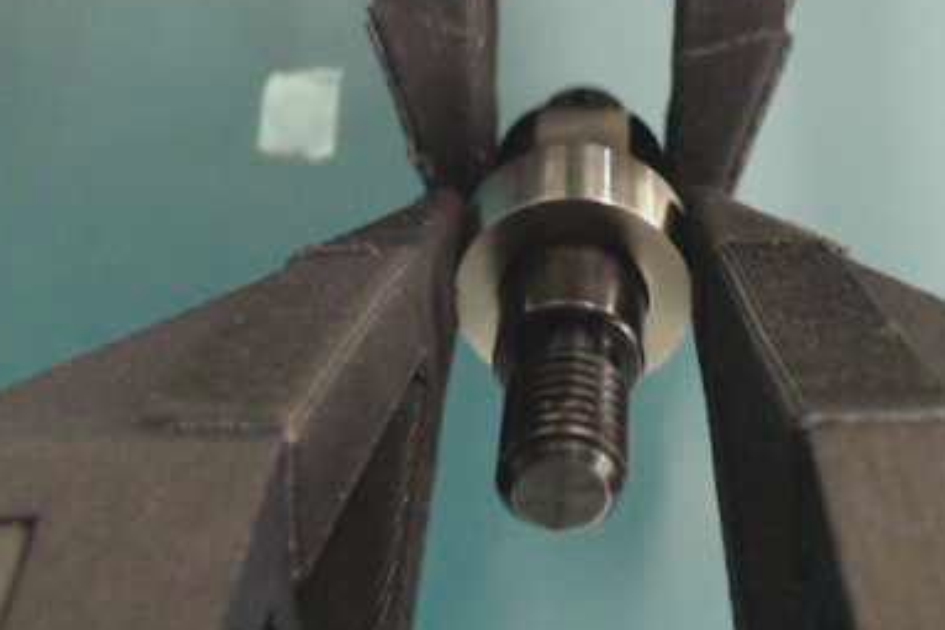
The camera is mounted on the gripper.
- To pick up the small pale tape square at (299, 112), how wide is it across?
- about 1.0 cm
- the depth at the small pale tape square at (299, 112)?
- about 20.5 cm
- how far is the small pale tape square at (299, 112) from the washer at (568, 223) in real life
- about 6.6 cm
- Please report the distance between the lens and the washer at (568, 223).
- about 15.1 cm
